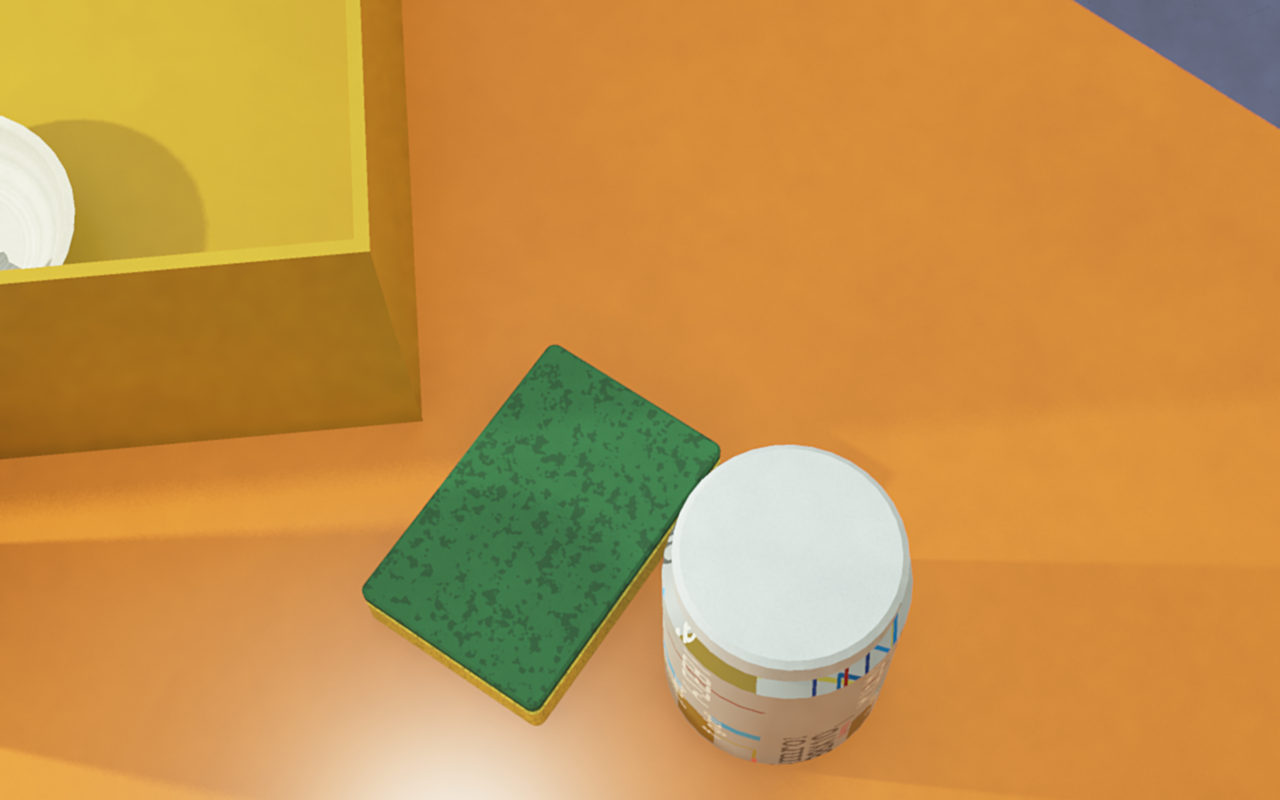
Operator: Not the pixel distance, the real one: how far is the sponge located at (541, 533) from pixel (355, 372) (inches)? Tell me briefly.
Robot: Roughly 3.0 in in a straight line.
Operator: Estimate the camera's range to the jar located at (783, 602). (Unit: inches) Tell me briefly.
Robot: 20.0 in, roughly.
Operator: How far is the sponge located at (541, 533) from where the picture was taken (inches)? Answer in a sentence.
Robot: I'd say 23.7 in.
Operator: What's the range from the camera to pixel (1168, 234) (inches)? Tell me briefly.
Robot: Estimated at 26.3 in.
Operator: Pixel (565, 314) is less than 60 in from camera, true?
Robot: Yep
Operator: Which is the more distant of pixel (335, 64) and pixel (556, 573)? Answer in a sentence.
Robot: Pixel (335, 64) is the farther one.
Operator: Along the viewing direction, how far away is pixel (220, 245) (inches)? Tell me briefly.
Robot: Looks like 26.3 in.
